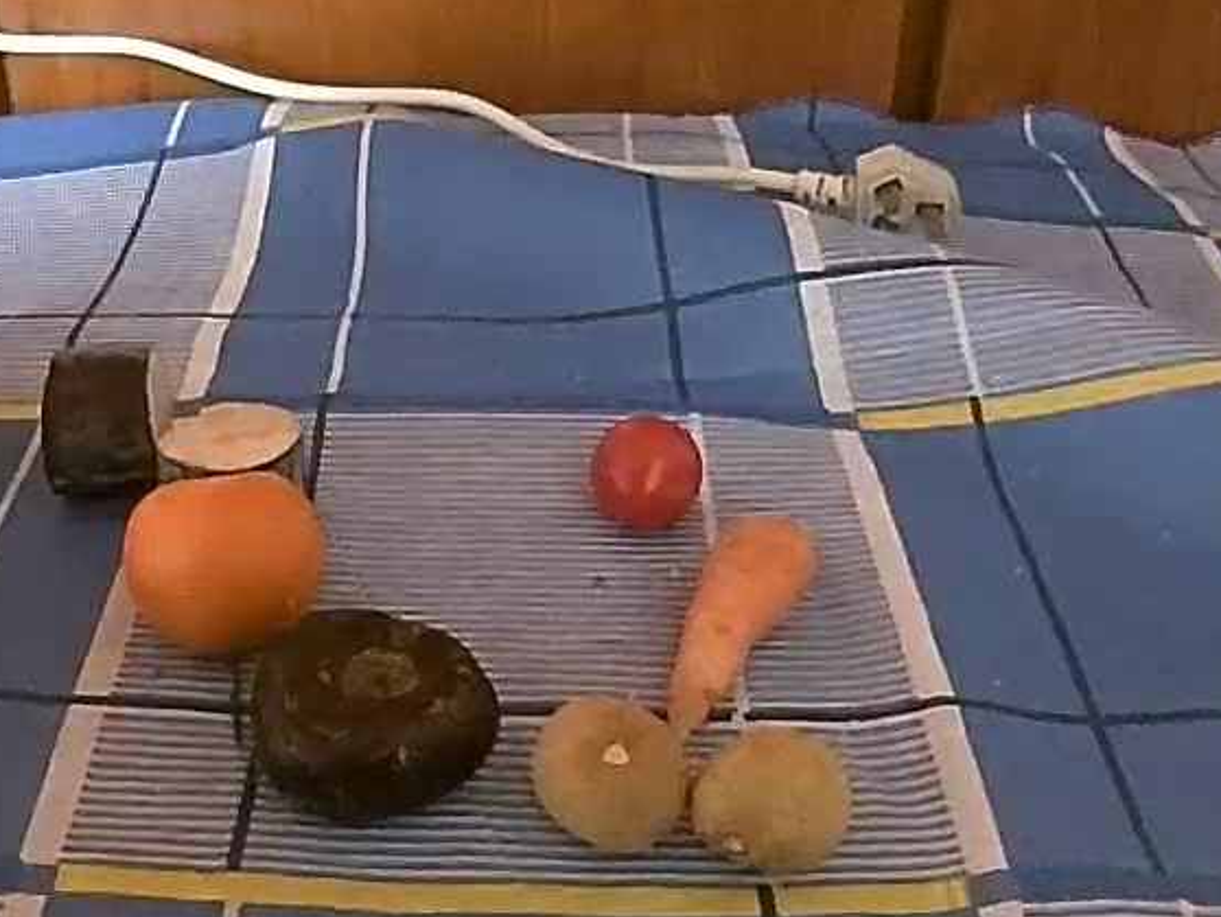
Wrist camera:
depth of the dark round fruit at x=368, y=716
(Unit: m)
0.237 m.
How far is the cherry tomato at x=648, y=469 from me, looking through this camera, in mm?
302 mm.
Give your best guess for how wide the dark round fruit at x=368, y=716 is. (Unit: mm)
46 mm.
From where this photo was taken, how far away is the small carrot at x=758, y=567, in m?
0.277 m.
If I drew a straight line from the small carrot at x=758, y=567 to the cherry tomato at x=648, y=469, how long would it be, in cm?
3.9 cm.
